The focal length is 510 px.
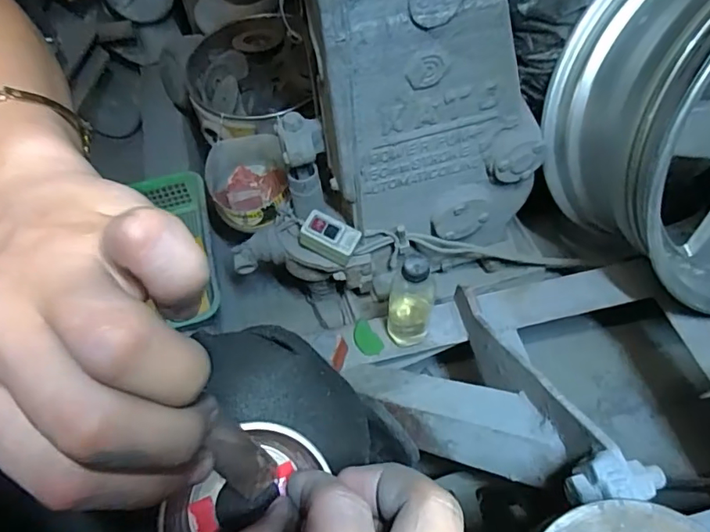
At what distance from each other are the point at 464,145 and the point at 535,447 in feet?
1.258

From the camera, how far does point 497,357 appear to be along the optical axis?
1.995ft

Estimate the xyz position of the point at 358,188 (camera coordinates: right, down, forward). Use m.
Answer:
(0.005, -0.104, 0.677)

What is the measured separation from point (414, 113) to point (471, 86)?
0.074m

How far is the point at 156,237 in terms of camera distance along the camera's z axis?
13.3cm

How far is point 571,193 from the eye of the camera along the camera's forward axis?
740 millimetres

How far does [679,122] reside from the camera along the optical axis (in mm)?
511

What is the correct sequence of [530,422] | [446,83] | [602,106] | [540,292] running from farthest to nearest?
[540,292], [602,106], [446,83], [530,422]

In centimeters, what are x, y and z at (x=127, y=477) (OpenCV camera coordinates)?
(-6.5, 6.1, 14.5)

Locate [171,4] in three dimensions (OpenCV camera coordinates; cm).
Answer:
(-37.9, -54.1, 104.7)

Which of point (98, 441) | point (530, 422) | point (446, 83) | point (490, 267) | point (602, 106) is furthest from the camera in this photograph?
point (490, 267)

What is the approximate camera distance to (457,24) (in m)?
0.529

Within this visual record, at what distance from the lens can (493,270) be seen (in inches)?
34.69

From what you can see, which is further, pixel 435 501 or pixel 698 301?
pixel 698 301

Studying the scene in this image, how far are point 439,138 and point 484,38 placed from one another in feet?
0.442

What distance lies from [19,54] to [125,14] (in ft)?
3.130

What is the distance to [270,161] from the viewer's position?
92.3 cm

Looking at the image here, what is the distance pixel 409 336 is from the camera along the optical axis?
677 millimetres

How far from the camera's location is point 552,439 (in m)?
0.483

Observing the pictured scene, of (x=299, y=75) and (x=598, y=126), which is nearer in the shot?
(x=598, y=126)

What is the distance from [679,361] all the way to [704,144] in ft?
1.678

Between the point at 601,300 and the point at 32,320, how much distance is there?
73.2 cm

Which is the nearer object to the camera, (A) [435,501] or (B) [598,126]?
(A) [435,501]
